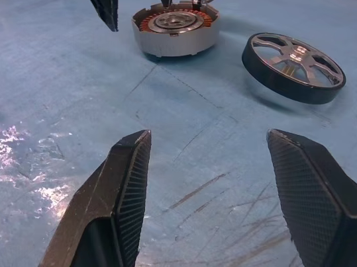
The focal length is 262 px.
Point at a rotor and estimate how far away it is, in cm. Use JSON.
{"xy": [293, 67], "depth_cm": 20.8}
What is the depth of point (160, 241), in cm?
13.6
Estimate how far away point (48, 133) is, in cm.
20.1
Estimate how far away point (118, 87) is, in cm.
24.3
